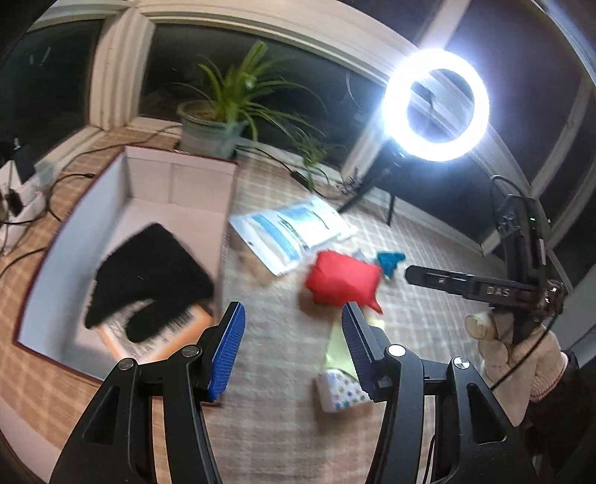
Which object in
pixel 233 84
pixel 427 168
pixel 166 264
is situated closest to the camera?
pixel 166 264

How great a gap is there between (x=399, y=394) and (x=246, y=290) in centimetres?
26.8

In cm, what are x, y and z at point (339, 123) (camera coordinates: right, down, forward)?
(12.1, -32.9, 53.8)

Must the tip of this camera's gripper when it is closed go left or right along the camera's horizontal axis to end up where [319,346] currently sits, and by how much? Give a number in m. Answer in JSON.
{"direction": "right", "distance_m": 0.034}

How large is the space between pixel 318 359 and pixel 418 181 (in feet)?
2.17

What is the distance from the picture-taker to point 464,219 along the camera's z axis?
0.79m

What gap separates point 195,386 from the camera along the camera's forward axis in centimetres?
6.2

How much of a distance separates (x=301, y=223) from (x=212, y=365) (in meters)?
0.35

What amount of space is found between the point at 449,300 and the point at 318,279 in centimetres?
41.1

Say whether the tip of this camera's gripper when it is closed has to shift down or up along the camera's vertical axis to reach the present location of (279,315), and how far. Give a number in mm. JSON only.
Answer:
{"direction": "down", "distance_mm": 56}

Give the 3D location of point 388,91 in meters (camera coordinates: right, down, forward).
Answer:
(0.178, -0.295, 0.333)

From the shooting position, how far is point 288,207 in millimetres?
445

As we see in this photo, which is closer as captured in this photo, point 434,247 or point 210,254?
point 210,254

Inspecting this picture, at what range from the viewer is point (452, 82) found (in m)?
0.36

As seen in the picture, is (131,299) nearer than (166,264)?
Yes

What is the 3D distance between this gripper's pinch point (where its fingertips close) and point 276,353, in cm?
16.1

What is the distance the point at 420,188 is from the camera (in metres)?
0.69

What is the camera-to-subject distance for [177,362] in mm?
65

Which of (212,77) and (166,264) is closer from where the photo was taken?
(166,264)

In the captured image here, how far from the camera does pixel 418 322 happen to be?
0.39 metres

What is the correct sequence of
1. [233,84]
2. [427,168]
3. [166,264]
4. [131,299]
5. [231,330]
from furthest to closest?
[427,168] > [233,84] > [166,264] > [131,299] > [231,330]

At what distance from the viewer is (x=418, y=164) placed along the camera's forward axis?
0.62m

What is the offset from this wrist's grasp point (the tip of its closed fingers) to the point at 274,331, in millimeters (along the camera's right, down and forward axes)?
(-25, 72, 146)

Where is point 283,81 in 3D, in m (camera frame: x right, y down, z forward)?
(-0.024, -0.381, 0.427)

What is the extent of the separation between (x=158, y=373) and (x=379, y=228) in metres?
0.58

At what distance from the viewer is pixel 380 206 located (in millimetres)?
660

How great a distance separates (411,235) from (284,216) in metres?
0.42
